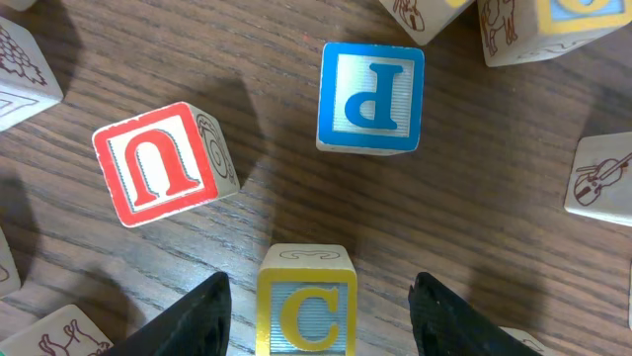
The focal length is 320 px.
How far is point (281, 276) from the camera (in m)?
0.094
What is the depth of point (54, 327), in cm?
10.9
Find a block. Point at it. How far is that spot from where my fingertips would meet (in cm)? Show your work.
Where the fingertips would meet: at (315, 292), depth ≈ 9.5 cm
Block: at (163, 157), depth ≈ 9.2 cm
Ahead = object depth − fingertip depth = 9.2 − 9.5 = -0.3 cm
Right of the fingertips ≈ -4.4 cm
Down from the fingertips ≈ -4.0 cm
Straight-line distance = √(ahead² + right² + down²) = √((-0.3)² + (-4.4)² + (-4.0)²) = 6.0 cm
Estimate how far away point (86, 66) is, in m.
0.120
